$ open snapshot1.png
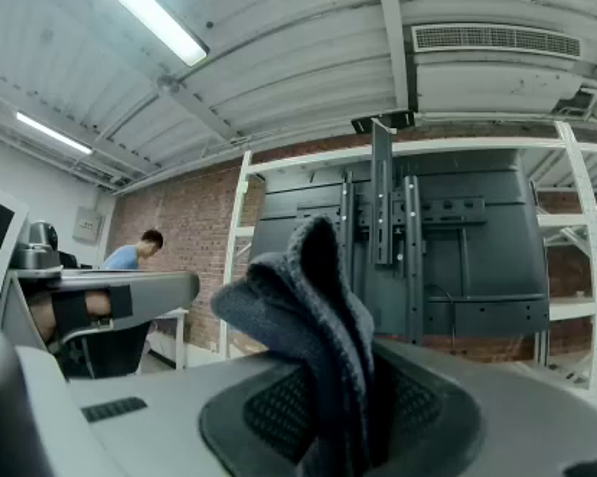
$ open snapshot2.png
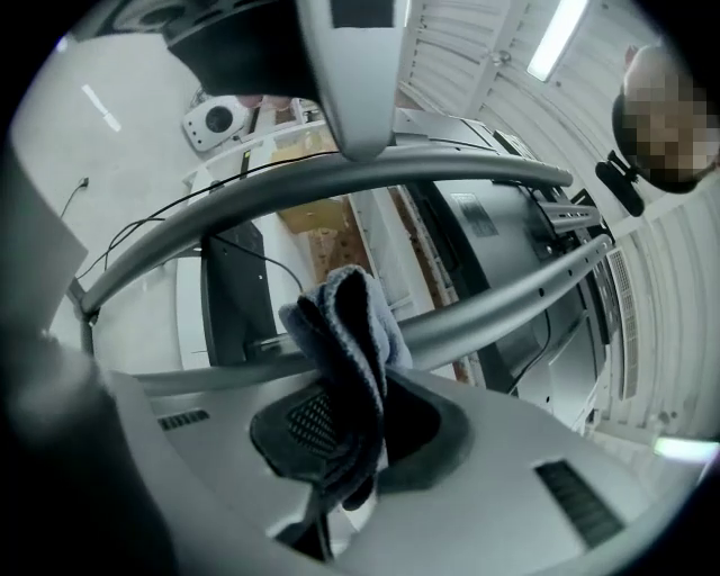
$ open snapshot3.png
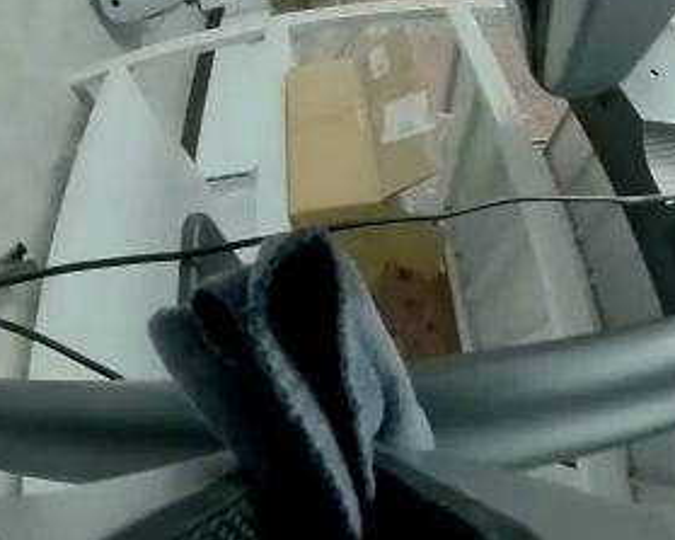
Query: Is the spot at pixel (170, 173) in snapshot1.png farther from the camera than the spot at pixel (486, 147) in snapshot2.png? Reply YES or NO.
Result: YES
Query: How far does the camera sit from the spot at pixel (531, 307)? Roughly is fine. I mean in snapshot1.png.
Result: 39 centimetres
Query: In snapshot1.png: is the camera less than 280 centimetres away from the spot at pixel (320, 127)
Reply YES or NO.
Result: YES
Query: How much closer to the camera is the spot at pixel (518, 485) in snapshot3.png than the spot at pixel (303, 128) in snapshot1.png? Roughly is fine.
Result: 204 centimetres
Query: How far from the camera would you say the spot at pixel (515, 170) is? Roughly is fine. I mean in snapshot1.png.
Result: 52 centimetres
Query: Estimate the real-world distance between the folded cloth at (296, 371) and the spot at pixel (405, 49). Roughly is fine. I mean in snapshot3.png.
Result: 67 centimetres
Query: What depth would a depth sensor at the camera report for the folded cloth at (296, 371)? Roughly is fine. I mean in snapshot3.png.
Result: 8 centimetres
